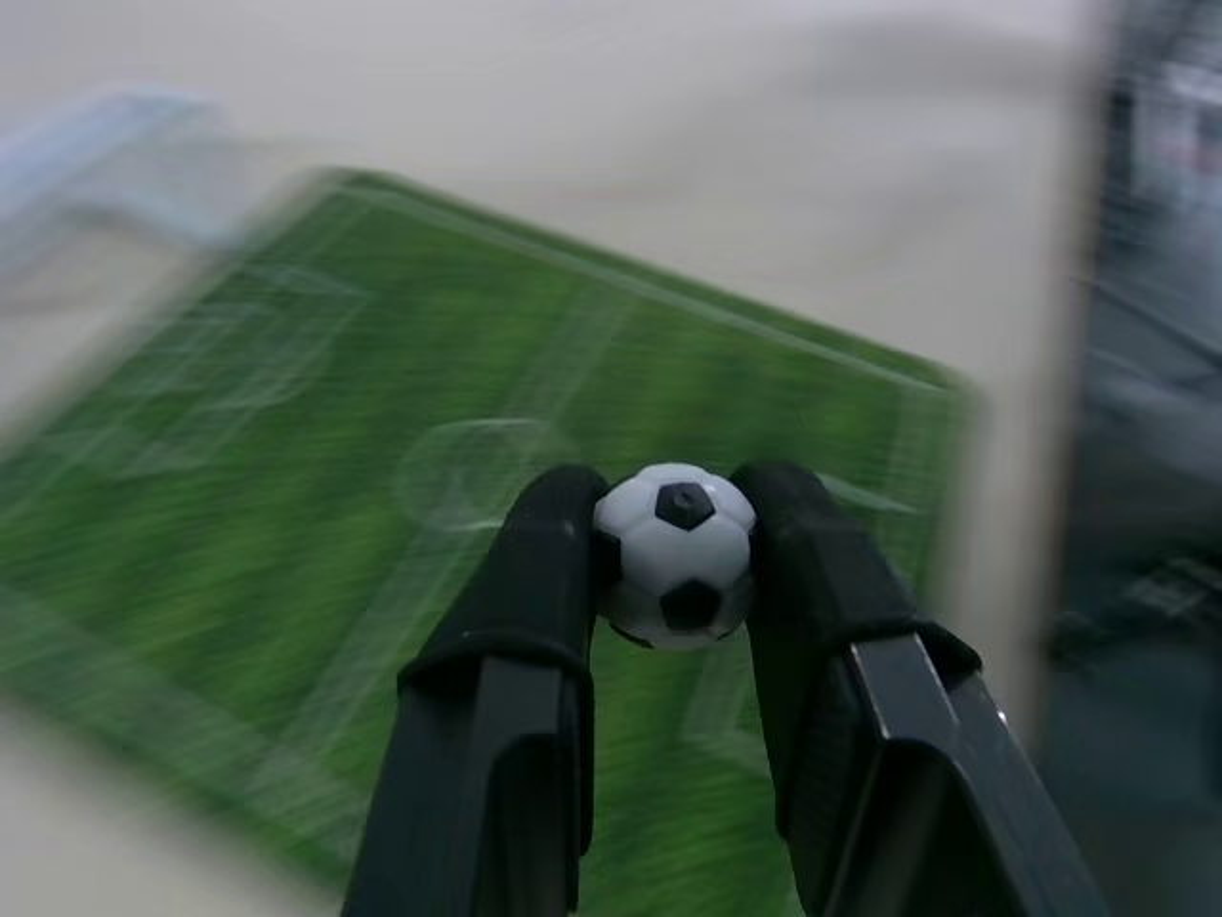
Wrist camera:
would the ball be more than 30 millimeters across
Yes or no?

no

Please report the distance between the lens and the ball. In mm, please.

around 84 millimeters

